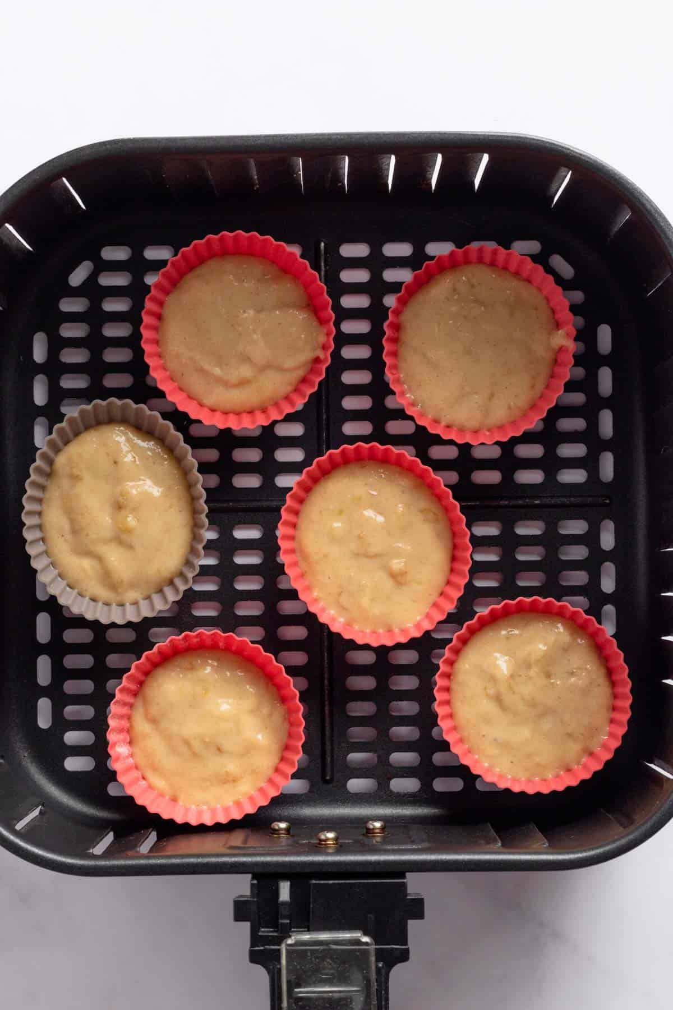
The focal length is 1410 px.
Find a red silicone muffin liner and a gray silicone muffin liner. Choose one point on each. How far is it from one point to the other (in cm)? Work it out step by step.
Red silicone muffin liner: at (438, 493), depth ≈ 49.4 cm
Gray silicone muffin liner: at (37, 496), depth ≈ 49.8 cm
Gap across the image ≈ 14.1 cm
Depth gap = 49.8 − 49.4 = 0.4 cm
Total distance = √(gap across the image² + depth gap²) = √(14.1² + 0.4²) = 14.1 cm
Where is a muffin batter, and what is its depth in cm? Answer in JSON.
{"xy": [117, 514], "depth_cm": 48.8}
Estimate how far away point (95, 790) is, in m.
0.506
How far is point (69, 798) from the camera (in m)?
0.506
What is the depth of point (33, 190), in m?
0.469
